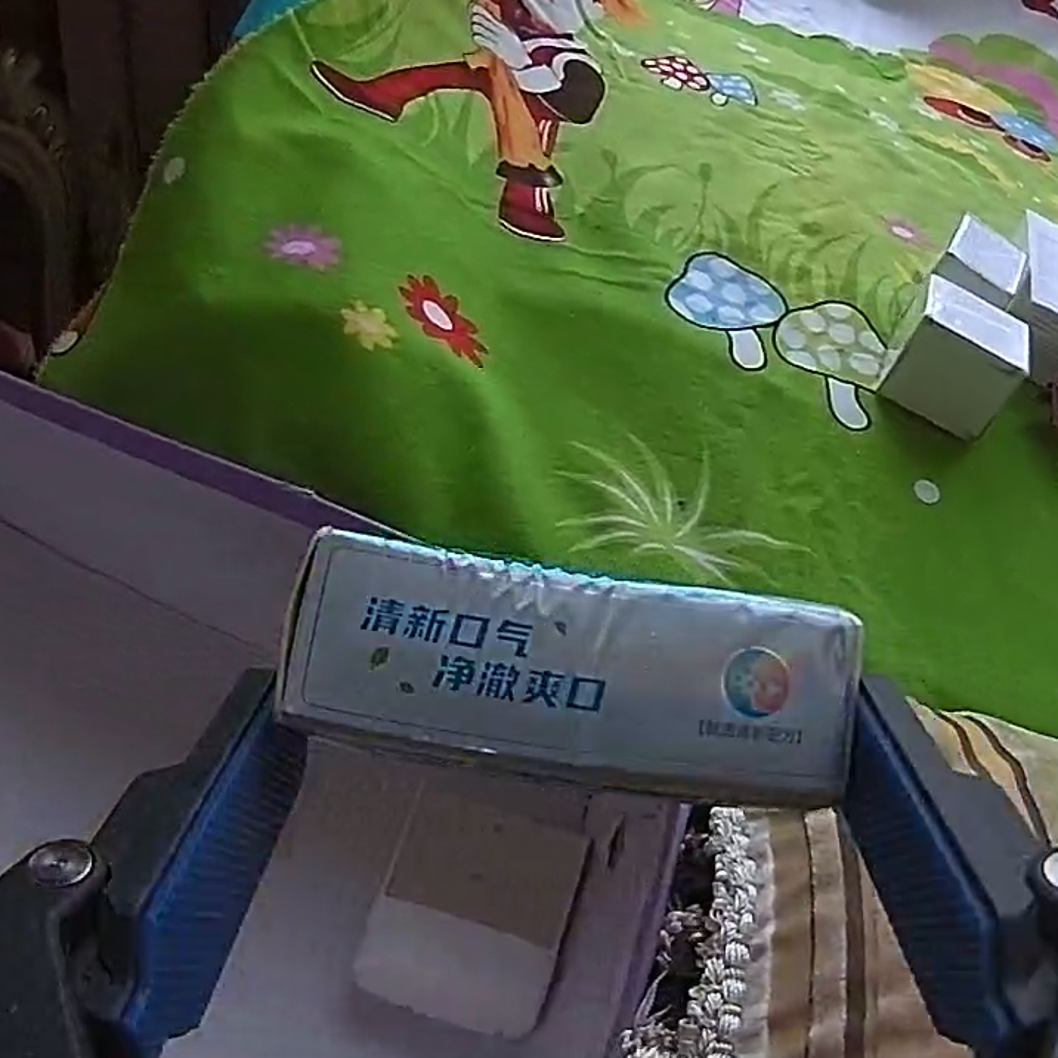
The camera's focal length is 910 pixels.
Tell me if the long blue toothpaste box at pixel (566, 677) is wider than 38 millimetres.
No.
